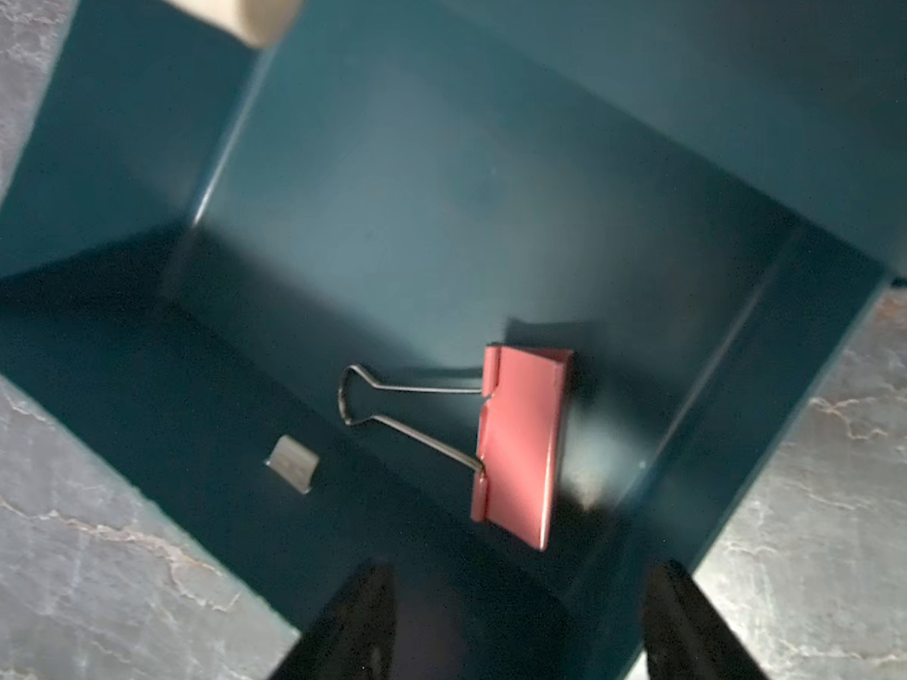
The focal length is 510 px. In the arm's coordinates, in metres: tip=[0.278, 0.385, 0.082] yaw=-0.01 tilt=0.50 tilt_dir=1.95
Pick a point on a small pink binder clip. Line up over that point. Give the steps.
Small pink binder clip: pixel (522, 386)
Spot straight below the gripper: (553, 493)
Error right in the image ≈ -0.008 m
Error up in the image ≈ 0.028 m
Image right, in the arm's axes = (cos(yaw), sin(yaw)) = (cos(-0.01), sin(-0.01)) = (1.000, -0.010)
Image up, in the arm's axes = (-sin(yaw), cos(yaw)) = (0.010, 1.000)
Move = error right · image right + error up · image up = -0.008 · (1.000, -0.010) + 0.028 · (0.010, 1.000) = (-0.008, 0.028) m
Target = tip + move = (0.278, 0.385) + (-0.008, 0.028) = (0.270, 0.413) m
Distance to move = √((-0.008)² + 0.028²) = 0.029 m
Lined up before moving (within 0.02 m)? 0.029 ≥ 0.02, so no
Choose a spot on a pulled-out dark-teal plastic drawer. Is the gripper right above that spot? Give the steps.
Pulled-out dark-teal plastic drawer: pixel (375, 196)
Spot straight below the gripper: (553, 493)
Error right in the image ≈ -0.063 m
Error up in the image ≈ 0.083 m
Image right, in the arm's axes = (cos(yaw), sin(yaw)) = (cos(-0.01), sin(-0.01)) = (1.000, -0.010)
Image up, in the arm's axes = (-sin(yaw), cos(yaw)) = (0.010, 1.000)
Move = error right · image right + error up · image up = -0.063 · (1.000, -0.010) + 0.083 · (0.010, 1.000) = (-0.062, 0.084) m
Target = tip + move = (0.278, 0.385) + (-0.062, 0.084) = (0.216, 0.469) m
Distance to move = √((-0.062)² + 0.084²) = 0.104 m
Lined up (within 0.02 m)? 0.104 ≥ 0.02, so no
